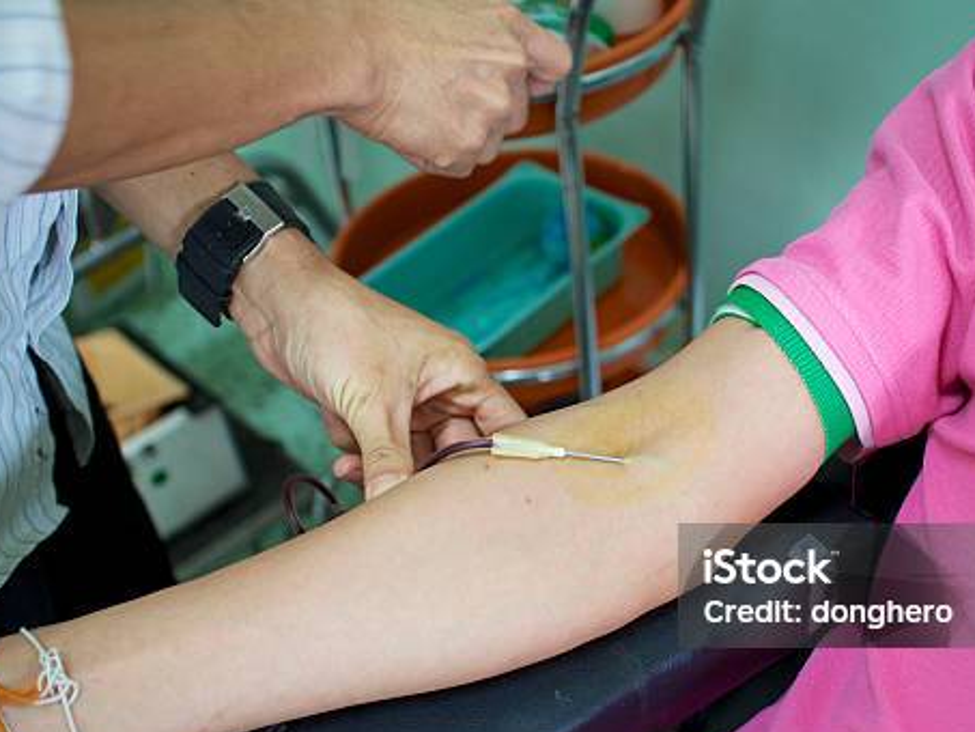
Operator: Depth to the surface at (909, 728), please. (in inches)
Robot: I'd say 29.5 in.
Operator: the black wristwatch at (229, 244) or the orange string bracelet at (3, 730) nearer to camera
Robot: The orange string bracelet, by the look of it.
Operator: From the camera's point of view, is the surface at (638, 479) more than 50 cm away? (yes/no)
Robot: Yes.
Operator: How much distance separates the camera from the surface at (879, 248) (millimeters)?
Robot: Maybe 782 mm.
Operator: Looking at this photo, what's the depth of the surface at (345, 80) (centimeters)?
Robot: Looks like 76.4 cm.
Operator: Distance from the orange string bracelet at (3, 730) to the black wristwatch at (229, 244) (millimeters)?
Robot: Roughly 249 mm in a straight line.
